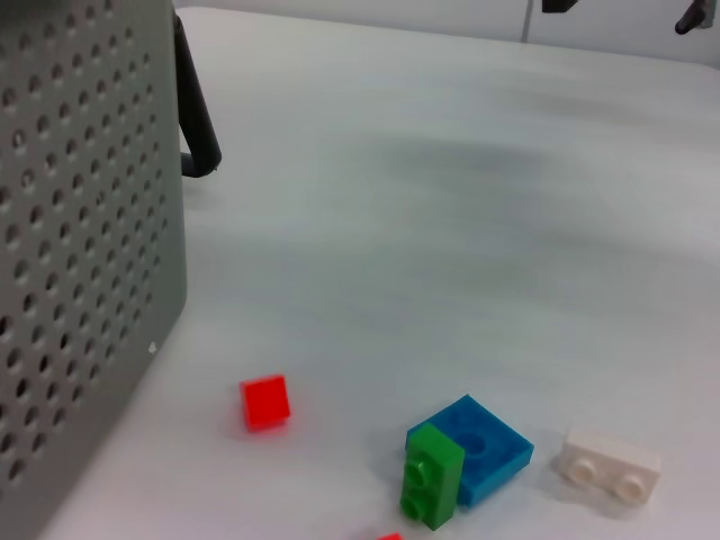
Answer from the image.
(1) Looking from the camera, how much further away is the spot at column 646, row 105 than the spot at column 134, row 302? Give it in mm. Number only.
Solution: 348
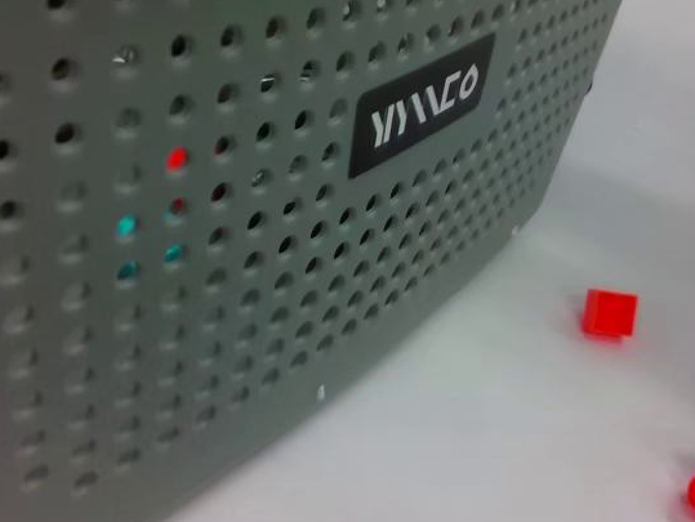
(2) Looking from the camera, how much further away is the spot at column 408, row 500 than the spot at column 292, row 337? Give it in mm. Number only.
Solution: 30
